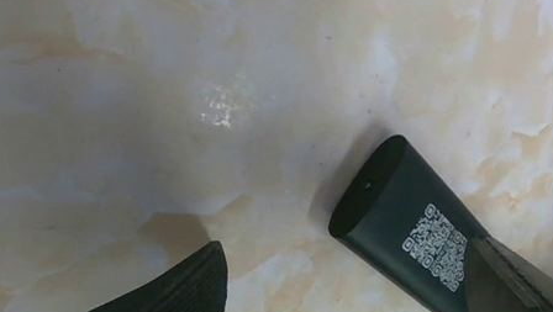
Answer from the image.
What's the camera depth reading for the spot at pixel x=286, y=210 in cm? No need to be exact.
17 cm

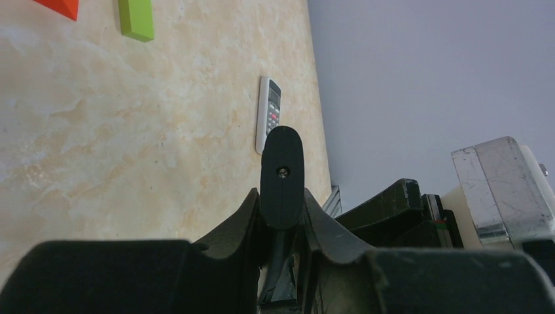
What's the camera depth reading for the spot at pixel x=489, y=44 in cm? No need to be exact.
66 cm

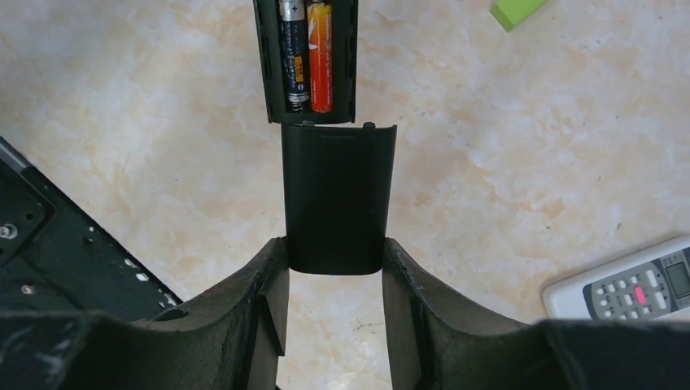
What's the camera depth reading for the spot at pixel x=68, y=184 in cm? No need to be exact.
31 cm

